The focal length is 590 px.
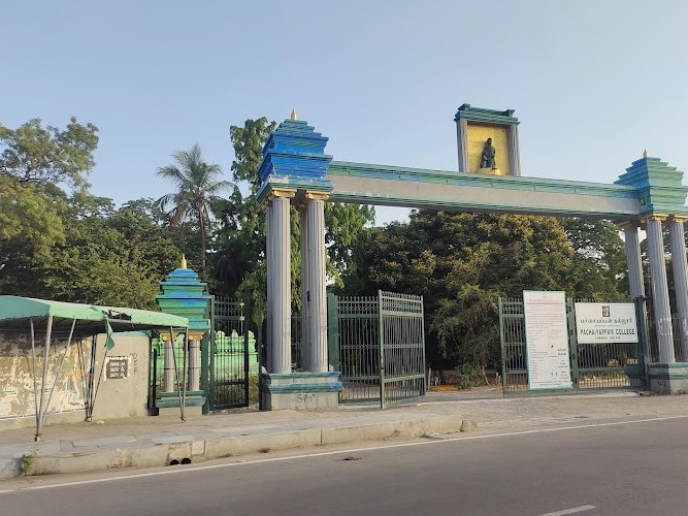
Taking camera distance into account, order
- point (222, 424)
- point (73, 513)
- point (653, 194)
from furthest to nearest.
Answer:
point (653, 194)
point (222, 424)
point (73, 513)

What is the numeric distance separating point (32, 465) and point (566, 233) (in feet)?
99.1

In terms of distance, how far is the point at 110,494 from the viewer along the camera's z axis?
234 inches

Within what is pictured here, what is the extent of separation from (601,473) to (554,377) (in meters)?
9.60

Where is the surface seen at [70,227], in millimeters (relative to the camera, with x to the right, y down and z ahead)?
(-13692, -1526, 30127)

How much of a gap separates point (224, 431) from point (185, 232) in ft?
107

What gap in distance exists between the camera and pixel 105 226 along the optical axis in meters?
33.0

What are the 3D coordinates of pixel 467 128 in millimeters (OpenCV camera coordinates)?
(3384, -3538, 16175)

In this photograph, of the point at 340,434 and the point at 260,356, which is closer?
the point at 340,434

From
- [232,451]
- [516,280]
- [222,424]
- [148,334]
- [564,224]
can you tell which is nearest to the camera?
[232,451]

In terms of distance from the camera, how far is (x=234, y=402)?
13523 mm

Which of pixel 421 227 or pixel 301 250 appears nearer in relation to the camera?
pixel 301 250

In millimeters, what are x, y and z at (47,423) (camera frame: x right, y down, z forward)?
(-5599, 3132, 11385)

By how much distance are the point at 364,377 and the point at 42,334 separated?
6.60 meters

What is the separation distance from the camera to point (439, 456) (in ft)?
25.4

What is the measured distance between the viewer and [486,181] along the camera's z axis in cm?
1546

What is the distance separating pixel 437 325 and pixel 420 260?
4067 mm

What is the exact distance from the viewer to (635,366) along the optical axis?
16793mm

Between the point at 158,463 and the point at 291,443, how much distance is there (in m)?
1.92

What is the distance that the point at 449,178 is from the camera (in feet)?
49.9

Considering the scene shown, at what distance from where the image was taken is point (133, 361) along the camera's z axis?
41.6ft

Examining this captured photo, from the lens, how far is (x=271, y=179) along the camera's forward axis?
1331 centimetres
